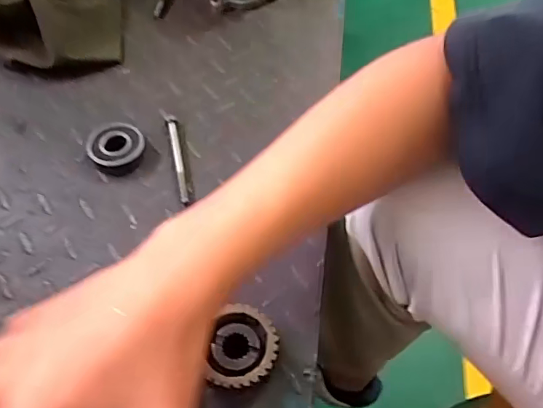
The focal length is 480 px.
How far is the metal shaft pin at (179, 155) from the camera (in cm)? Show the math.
Edge pixels: (170, 117), (186, 204)
Physical size ≈ 8.2 cm
Size in pixels = sqrt((186 - 170)^2 + (204 - 117)^2) = 88 px
Depth = focal length * physical size / size in pixels = 480 * 8.2 / 88 = 44.7 cm
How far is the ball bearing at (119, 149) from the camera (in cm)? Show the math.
Edge pixels: (85, 148), (145, 148)
Physical size ≈ 5.7 cm
Size in pixels = 145 - 85 = 60 px
Depth = focal length * physical size / size in pixels = 480 * 5.7 / 60 = 45.6 cm
